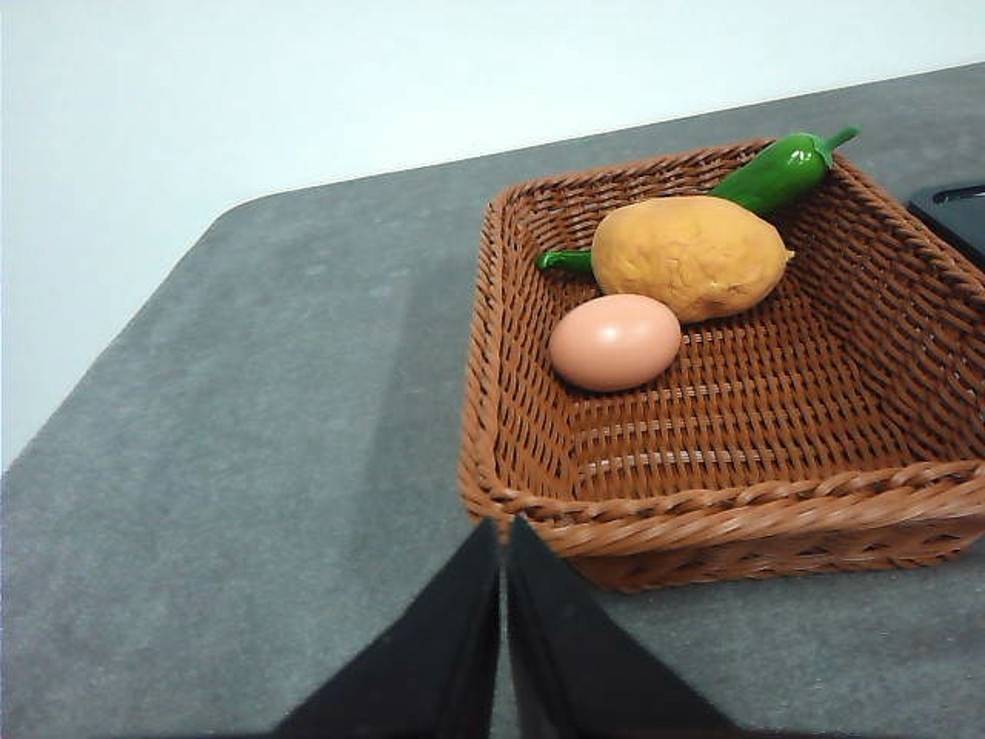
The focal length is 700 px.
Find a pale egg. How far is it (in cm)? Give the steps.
Pixel: (616, 341)
Edge pixels: (550, 343), (681, 343)
Size in the image = 681 - 550 = 131 px
Physical size: about 5.8 cm
Depth = focal length * physical size / size in the image = 700 * 5.8 / 131 = 31.0 cm
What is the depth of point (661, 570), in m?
0.221
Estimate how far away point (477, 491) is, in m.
0.212
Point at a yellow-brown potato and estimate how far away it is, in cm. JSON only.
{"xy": [691, 256], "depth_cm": 32.1}
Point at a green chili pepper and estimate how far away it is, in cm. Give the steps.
Pixel: (784, 171)
Edge pixels: (771, 143), (804, 191)
Size in the image = sqrt((804 - 771)^2 + (191 - 143)^2) = 58 px
Physical size: about 3.1 cm
Depth = focal length * physical size / size in the image = 700 * 3.1 / 58 = 37.4 cm
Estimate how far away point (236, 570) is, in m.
0.286
